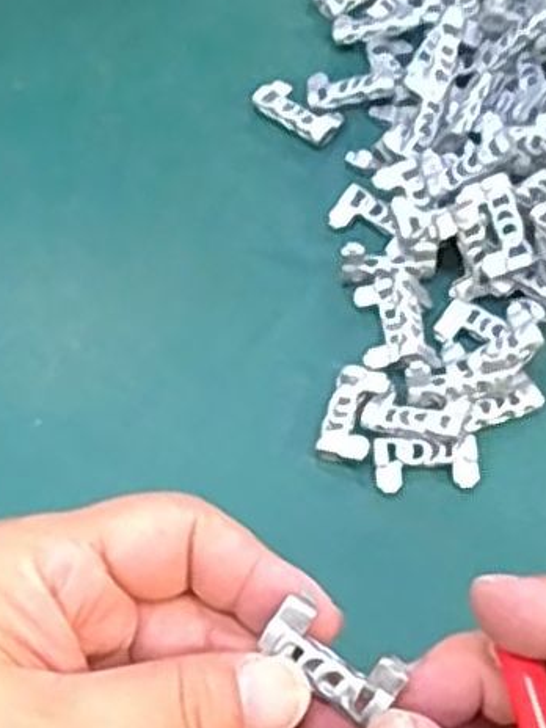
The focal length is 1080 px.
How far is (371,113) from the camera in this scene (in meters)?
0.38

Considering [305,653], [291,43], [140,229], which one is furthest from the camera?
[291,43]

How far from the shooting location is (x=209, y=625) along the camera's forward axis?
0.23 meters

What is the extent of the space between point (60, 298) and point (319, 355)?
0.08m

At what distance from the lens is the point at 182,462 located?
0.32 metres

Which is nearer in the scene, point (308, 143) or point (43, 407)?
point (43, 407)

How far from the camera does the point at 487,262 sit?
334mm

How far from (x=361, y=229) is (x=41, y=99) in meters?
0.12

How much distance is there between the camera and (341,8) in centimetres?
40.3

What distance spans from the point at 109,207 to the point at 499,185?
128 millimetres

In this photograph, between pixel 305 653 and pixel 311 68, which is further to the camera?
pixel 311 68

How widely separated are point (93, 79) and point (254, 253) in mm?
95

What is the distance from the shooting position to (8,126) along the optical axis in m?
0.38

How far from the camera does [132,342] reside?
337 mm

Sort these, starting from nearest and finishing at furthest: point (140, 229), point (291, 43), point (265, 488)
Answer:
point (265, 488) < point (140, 229) < point (291, 43)

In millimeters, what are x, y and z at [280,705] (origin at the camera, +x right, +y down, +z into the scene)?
(1, 69, 215)

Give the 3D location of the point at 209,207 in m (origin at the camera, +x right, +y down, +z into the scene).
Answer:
(-0.021, -0.052, 0.366)

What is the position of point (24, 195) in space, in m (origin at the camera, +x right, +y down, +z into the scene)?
(-0.082, -0.056, 0.367)

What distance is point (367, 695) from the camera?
0.21 metres

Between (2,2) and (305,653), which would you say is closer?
(305,653)

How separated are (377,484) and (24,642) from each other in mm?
129

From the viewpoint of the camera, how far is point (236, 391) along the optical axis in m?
0.33

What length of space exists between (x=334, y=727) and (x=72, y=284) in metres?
0.18
